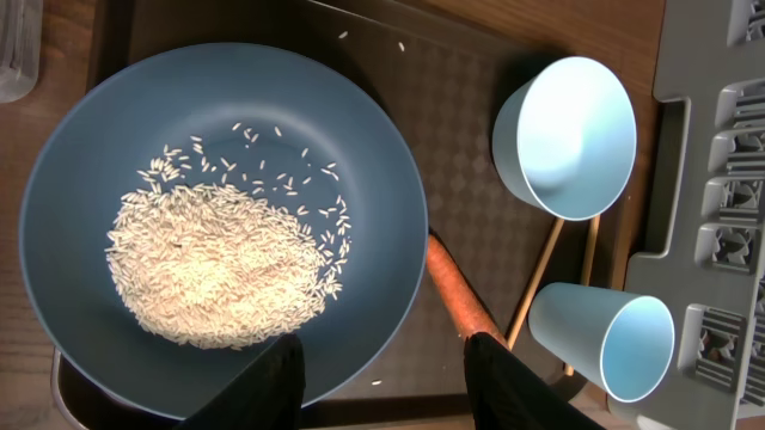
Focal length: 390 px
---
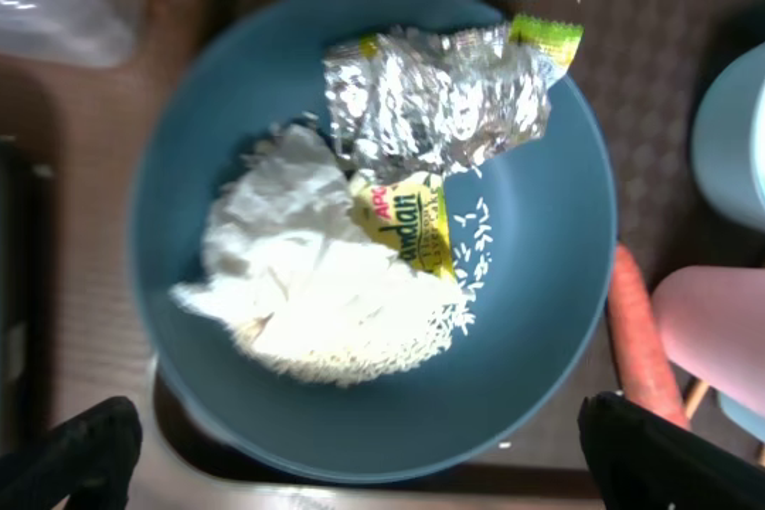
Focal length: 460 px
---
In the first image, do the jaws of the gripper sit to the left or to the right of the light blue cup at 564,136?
left

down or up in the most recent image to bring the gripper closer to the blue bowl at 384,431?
down

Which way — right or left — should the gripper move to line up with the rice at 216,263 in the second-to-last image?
left

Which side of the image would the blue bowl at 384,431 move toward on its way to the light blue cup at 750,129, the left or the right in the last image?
right

